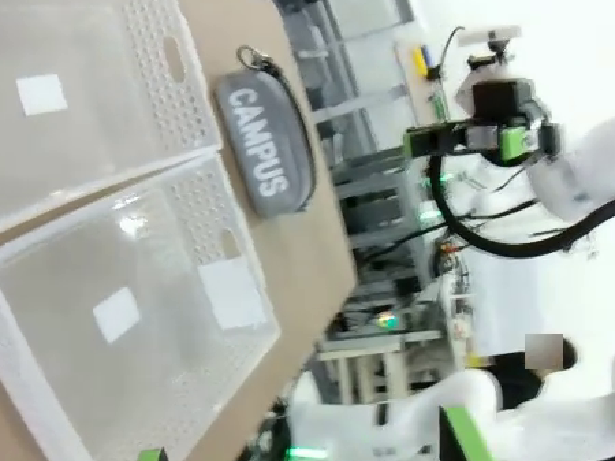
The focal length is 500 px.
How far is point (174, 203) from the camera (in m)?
0.516
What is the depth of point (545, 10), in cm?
276.9
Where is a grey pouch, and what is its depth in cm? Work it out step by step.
Pixel: (260, 110)
Endpoints: (231, 143), (302, 118)
Span in the image = sqrt((302 - 231)^2 + (143 - 118)^2) = 75 px
True span: about 10.1 cm
Depth = focal length * true span / span in the image = 500 * 10.1 / 75 = 67.3 cm
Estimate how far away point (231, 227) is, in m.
0.511
